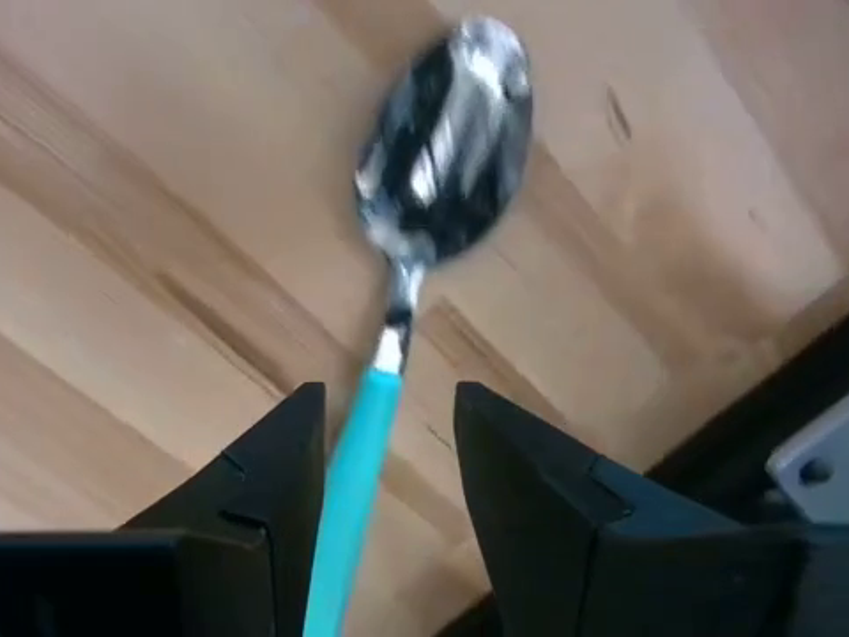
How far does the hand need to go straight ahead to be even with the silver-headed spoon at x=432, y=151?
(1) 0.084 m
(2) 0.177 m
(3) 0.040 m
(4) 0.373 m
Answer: 3
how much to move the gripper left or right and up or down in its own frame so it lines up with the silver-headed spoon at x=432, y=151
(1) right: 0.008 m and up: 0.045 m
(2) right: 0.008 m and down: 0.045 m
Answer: 1
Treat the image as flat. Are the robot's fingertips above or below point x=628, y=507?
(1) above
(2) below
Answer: 1
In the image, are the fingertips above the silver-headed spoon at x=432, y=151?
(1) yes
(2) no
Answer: 2
